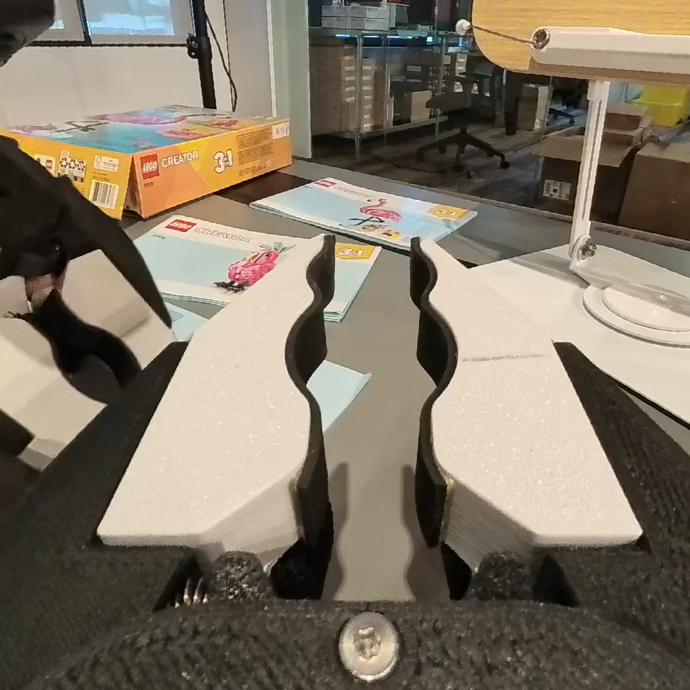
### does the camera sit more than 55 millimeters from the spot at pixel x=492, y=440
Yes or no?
Yes

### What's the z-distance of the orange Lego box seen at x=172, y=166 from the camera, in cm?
48.7 centimeters

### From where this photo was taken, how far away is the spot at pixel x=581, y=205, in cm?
36.3 centimeters

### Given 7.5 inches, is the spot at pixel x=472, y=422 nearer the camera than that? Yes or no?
Yes

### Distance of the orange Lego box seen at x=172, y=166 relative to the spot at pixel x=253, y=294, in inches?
17.2 inches

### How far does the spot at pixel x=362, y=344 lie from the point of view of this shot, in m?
0.309 meters

